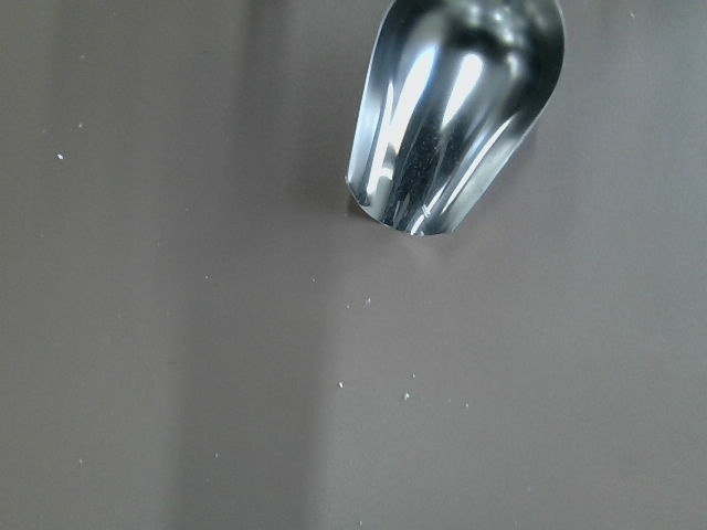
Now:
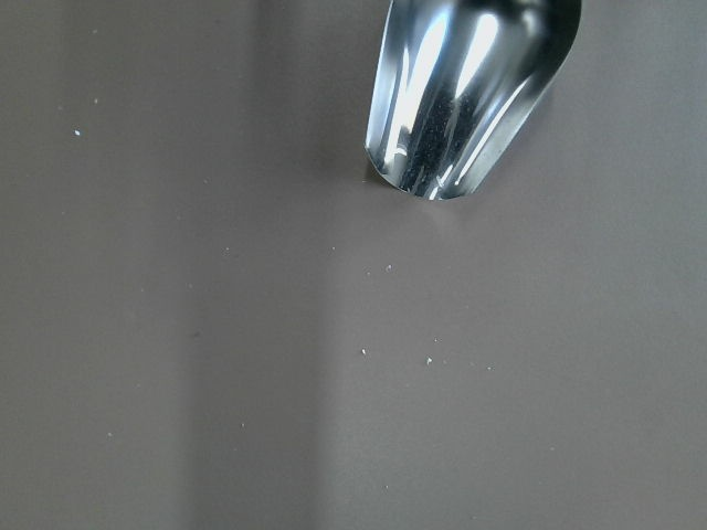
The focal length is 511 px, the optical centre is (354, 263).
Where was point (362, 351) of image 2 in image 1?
[340, 385]
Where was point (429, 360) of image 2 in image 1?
[406, 395]
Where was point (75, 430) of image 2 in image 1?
[46, 456]
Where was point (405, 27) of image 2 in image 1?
[390, 63]
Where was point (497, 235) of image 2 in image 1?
[478, 272]
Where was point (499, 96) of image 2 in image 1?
[482, 136]
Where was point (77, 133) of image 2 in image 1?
[60, 156]
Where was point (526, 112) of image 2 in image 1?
[508, 152]
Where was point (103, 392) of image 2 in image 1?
[75, 419]
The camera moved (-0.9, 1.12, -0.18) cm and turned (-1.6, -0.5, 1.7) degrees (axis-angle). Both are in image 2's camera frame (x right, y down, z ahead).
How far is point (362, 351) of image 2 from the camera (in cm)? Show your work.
Same point in image 1: (340, 385)
Lens distortion: small
Corrected for the turn = (340, 385) rotated by (1.6, 0.5, -1.7) degrees = (348, 370)
Parallax in y = 370 - 351 = 19 px
Pixels from centre = 370 - 263 = 107 px
Depth = (focal length * move down - pixels from centre * move ahead) / parallax = (511 * 1.12 - 107 * (-0.18)) / 19 = (572.32 - (-19.26)) / 19 = 591.58 / 19 = 31.1 cm
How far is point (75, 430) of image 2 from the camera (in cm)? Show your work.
Same point in image 1: (46, 456)
Lens distortion: small
Corrected for the turn = (46, 456) rotated by (1.6, 0.5, -1.7) degrees = (61, 448)
Parallax in y = 448 - 430 = 18 px
Pixels from centre = 448 - 263 = 185 px
Depth = (focal length * move down - pixels from centre * move ahead) / parallax = (511 * 1.12 - 185 * (-0.18)) / 18 = (572.32 - (-33.3)) / 18 = 605.62 / 18 = 33.6 cm
